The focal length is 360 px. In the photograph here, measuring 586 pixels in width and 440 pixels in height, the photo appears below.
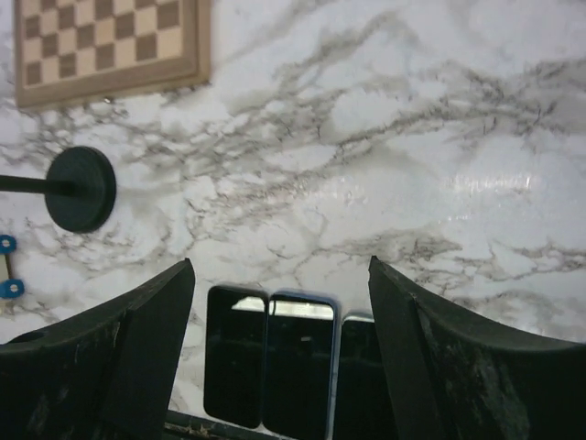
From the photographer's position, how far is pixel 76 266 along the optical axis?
18.56 inches

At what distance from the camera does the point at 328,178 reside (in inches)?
13.97

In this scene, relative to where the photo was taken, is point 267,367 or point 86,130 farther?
point 86,130

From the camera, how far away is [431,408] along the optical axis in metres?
0.083

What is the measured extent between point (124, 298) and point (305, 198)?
0.269 meters

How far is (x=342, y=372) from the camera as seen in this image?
34.2 centimetres

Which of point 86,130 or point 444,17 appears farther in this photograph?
point 86,130

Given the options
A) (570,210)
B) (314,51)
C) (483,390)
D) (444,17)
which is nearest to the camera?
(483,390)

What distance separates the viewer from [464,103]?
31.3cm

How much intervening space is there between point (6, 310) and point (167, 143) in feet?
1.190

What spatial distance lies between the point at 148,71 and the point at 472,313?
0.421 meters

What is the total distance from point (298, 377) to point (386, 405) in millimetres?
88

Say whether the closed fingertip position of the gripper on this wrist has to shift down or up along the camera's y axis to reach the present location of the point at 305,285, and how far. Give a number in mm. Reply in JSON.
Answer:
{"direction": "down", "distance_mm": 44}

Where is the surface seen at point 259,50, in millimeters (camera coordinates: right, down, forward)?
(-38, -182, 380)

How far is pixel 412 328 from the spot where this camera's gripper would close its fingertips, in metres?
0.066

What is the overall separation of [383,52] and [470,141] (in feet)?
0.381

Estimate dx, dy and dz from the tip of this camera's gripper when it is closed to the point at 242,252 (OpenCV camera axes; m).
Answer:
(-0.051, 0.013, 0.238)

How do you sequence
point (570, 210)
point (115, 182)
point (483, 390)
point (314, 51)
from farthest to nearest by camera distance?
point (115, 182) → point (314, 51) → point (570, 210) → point (483, 390)

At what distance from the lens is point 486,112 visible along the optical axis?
30.7 cm

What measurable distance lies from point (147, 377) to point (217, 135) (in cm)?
33.0

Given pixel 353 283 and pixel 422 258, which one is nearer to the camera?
pixel 422 258

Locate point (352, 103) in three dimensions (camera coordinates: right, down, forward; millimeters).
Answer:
(56, -115, 346)

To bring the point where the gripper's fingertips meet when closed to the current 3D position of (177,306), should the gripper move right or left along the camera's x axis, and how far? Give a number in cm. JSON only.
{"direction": "left", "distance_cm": 3.6}

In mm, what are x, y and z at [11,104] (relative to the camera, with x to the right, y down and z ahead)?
(-412, -170, 515)

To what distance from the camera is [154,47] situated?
1.303ft

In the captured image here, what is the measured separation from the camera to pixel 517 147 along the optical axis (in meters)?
0.299

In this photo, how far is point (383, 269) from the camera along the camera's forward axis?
0.132 metres
